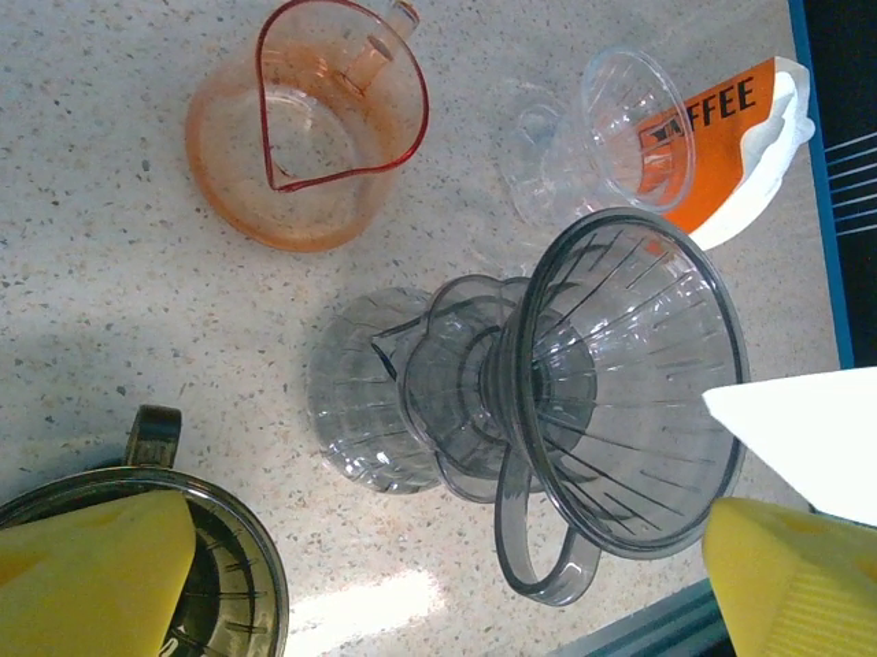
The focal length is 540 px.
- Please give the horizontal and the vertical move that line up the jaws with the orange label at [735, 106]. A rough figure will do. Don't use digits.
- right twenty-one centimetres and up four centimetres
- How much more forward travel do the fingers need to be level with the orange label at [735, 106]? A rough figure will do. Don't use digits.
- thirty-five centimetres
